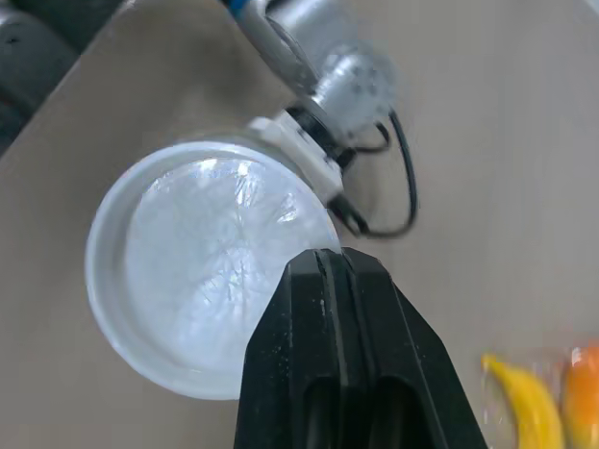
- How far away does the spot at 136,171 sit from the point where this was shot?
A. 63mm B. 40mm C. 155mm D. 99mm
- D. 99mm
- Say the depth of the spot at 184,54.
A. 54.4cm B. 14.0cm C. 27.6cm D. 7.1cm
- C. 27.6cm
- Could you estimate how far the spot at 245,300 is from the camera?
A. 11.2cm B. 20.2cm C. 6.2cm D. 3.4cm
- A. 11.2cm
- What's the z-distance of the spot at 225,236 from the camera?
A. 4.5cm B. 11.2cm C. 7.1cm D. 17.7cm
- B. 11.2cm
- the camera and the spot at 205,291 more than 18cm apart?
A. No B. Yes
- A. No
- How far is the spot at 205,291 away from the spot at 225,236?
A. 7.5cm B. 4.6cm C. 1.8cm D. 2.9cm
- C. 1.8cm
